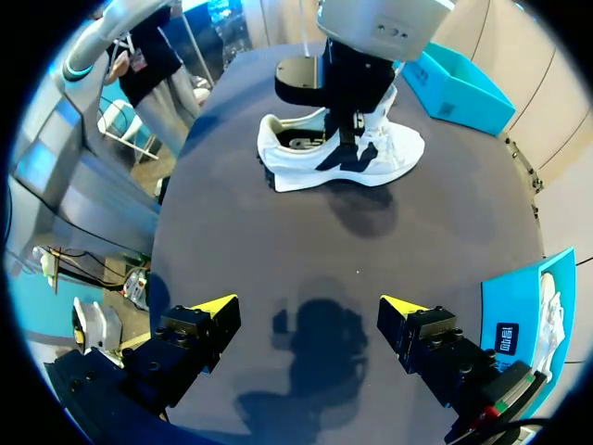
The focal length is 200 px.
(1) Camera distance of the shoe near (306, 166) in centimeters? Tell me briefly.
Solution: Depth: 26.9 centimeters.
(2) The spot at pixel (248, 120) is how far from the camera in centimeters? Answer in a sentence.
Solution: I'd say 40.0 centimeters.
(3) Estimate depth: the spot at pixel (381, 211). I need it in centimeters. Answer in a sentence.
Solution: The spot at pixel (381, 211) sits about 30.3 centimeters away.
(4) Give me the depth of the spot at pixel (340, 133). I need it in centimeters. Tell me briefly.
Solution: 19.4 centimeters, roughly.
